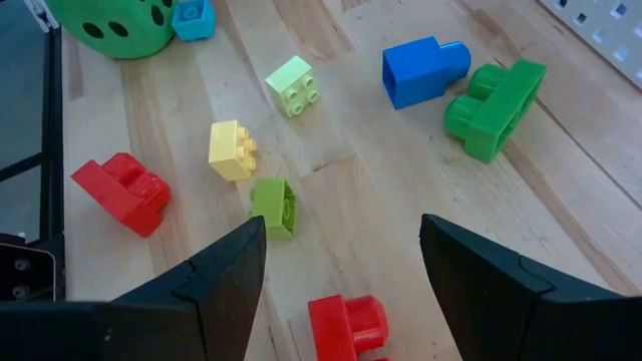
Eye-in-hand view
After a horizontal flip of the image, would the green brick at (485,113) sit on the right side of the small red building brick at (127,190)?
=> No.
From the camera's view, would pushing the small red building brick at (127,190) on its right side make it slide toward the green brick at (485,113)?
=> No.
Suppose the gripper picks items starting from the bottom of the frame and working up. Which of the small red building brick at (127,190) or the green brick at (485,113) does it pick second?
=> The green brick.
